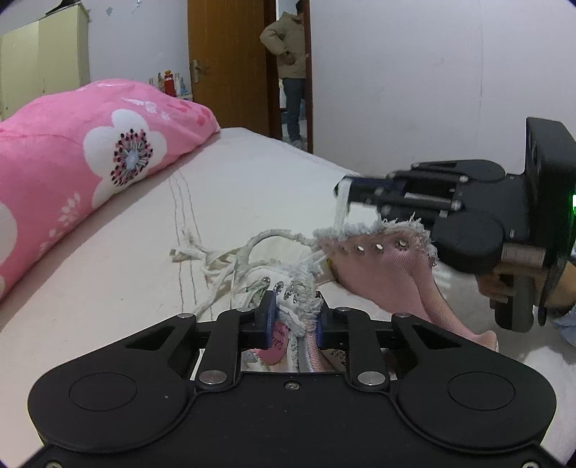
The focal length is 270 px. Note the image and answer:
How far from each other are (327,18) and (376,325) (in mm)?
1993

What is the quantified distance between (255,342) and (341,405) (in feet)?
0.17

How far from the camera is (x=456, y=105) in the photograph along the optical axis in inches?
37.63

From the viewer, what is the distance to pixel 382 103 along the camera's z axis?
135.2 centimetres

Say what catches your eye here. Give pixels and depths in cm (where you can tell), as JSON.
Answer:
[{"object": "brown door", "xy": [227, 65], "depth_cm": 197.8}, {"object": "bed", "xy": [252, 173]}, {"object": "pink flowered quilt", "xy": [90, 158], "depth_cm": 36.8}, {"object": "pink shoe", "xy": [374, 277]}, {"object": "white lace", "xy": [340, 211]}, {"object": "person", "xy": [292, 72]}]

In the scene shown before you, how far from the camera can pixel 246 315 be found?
100mm

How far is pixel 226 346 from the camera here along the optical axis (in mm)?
73

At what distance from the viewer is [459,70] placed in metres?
0.86

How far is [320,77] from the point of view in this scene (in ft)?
5.63

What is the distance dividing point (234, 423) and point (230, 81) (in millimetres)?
2524

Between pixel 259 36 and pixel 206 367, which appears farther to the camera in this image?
pixel 259 36

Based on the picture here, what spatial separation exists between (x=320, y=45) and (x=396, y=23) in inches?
27.26

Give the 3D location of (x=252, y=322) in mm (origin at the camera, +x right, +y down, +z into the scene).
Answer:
(-17, 35, 101)

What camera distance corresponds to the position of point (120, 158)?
0.44 m

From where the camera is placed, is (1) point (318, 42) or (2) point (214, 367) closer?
(2) point (214, 367)

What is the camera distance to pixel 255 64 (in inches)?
85.48

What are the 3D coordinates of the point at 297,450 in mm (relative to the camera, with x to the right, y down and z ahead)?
(0, 40, 38)

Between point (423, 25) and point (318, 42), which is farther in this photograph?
point (318, 42)
